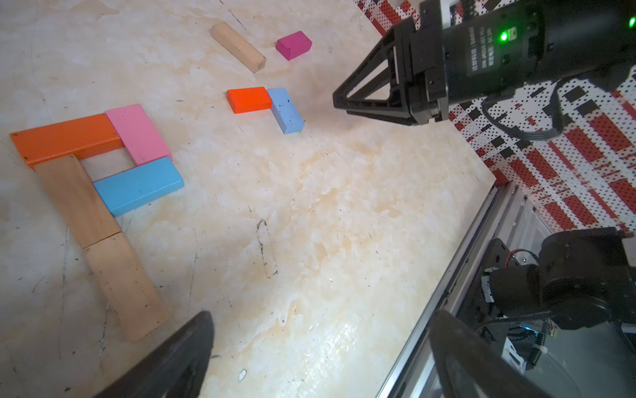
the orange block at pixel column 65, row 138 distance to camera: 18.6 centimeters
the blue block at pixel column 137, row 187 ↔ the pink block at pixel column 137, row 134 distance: 5.2 centimeters
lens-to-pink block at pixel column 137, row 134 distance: 21.0 centimeters
